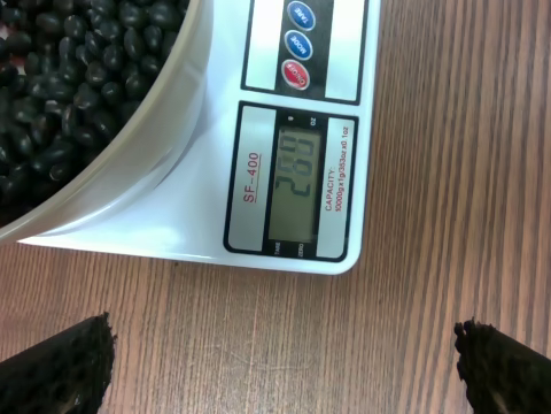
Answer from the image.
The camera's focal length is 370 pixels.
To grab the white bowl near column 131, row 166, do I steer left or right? left
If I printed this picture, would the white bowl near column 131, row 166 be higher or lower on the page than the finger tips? higher
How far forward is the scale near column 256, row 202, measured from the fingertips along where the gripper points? 80 millimeters
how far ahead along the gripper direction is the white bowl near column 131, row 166 25 millimeters
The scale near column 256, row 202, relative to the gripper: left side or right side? left
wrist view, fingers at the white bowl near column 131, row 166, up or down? up
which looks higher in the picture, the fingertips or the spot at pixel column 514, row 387 the fingertips
